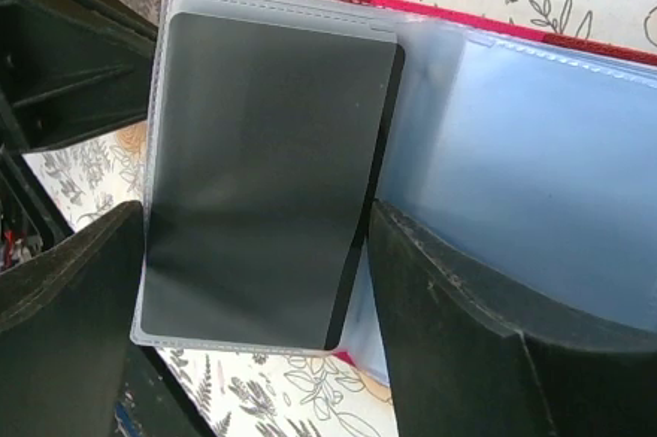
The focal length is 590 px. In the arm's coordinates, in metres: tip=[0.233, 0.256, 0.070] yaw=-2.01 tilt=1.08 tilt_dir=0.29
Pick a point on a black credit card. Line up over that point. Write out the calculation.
Black credit card: pixel (268, 145)
Going straight down, the gripper lands at: (254, 214)
Error right in the image ~ 0.009 m
Error up in the image ~ 0.019 m
Image right, in the arm's axes = (cos(yaw), sin(yaw)) = (cos(-2.01), sin(-2.01)) = (-0.425, -0.905)
Image up, in the arm's axes = (-sin(yaw), cos(yaw)) = (0.905, -0.425)
Move = error right * image right + error up * image up = 0.009 * (-0.425, -0.905) + 0.019 * (0.905, -0.425) = (0.013, -0.016) m
Goal = tip + move = (0.233, 0.256) + (0.013, -0.016) = (0.246, 0.240) m
Distance to move = sqrt(0.013**2 + (-0.016)**2) = 0.021 m
Already lined up (within 0.02 m)? 0.021 >= 0.02, so no
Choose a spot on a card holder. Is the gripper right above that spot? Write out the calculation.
Card holder: pixel (560, 145)
Going straight down, the gripper lands at: (254, 214)
Error right in the image ~ 0.057 m
Error up in the image ~ 0.021 m
Image right, in the arm's axes = (cos(yaw), sin(yaw)) = (cos(-2.01), sin(-2.01)) = (-0.425, -0.905)
Image up, in the arm's axes = (-sin(yaw), cos(yaw)) = (0.905, -0.425)
Move = error right * image right + error up * image up = 0.057 * (-0.425, -0.905) + 0.021 * (0.905, -0.425) = (-0.005, -0.061) m
Goal = tip + move = (0.233, 0.256) + (-0.005, -0.061) = (0.228, 0.195) m
Distance to move = sqrt((-0.005)**2 + (-0.061)**2) = 0.061 m
Lined up (within 0.02 m)? 0.061 >= 0.02, so no
